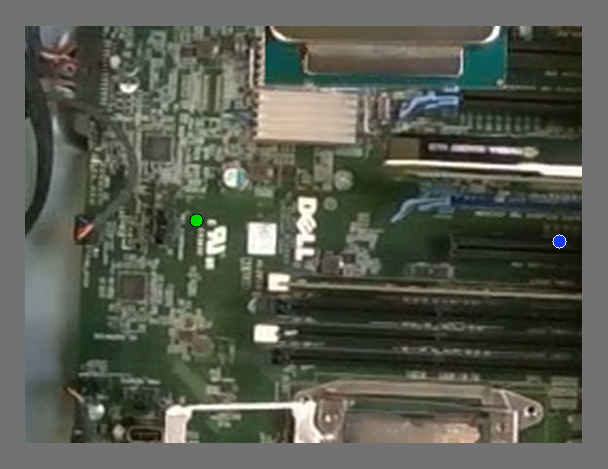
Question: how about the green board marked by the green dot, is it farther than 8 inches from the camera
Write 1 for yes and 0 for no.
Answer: 1

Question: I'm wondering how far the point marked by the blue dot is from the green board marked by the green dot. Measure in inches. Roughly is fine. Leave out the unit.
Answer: 6

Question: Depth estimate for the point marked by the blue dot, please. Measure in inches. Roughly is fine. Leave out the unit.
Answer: 13

